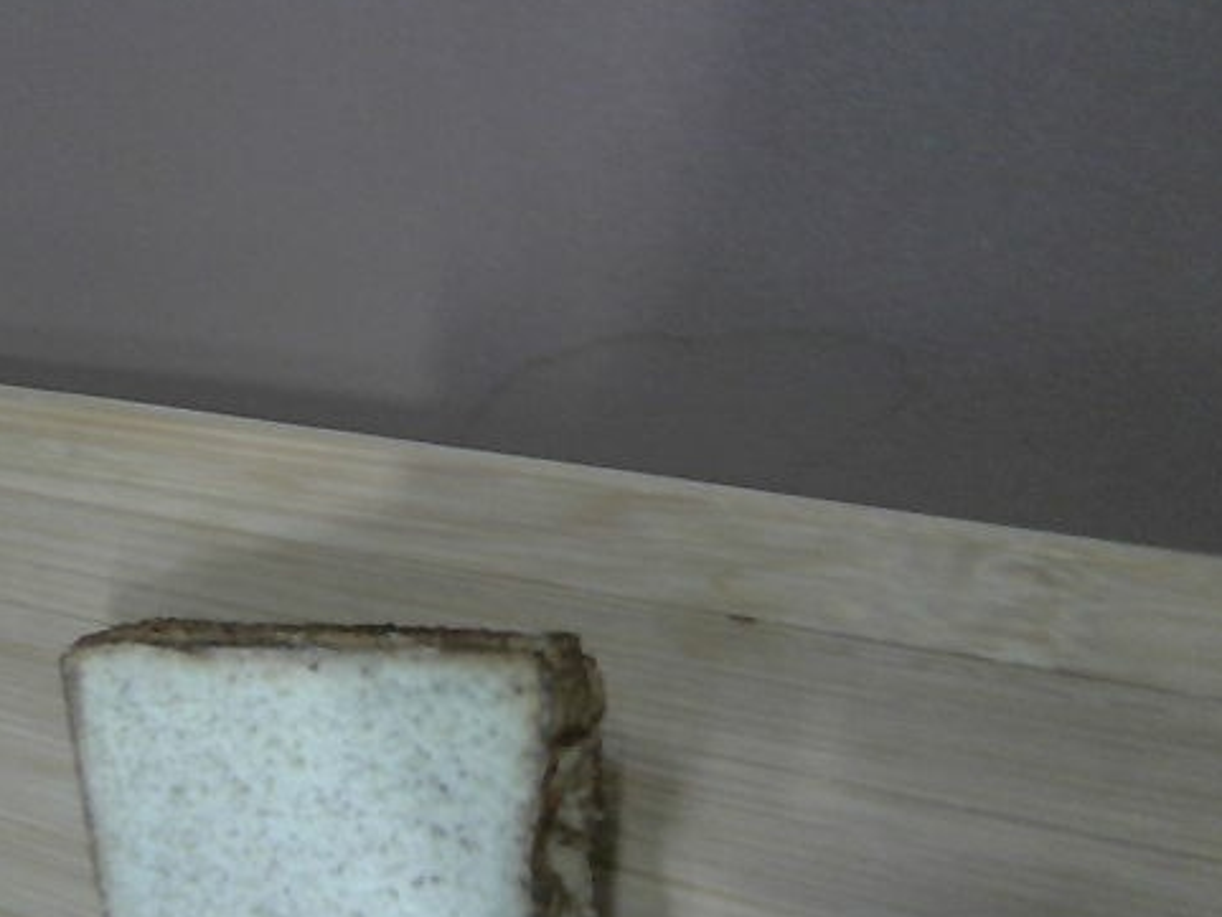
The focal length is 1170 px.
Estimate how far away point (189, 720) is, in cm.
15.8
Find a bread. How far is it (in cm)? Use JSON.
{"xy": [346, 814], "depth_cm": 15.1}
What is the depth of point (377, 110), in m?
0.225
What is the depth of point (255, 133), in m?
0.234
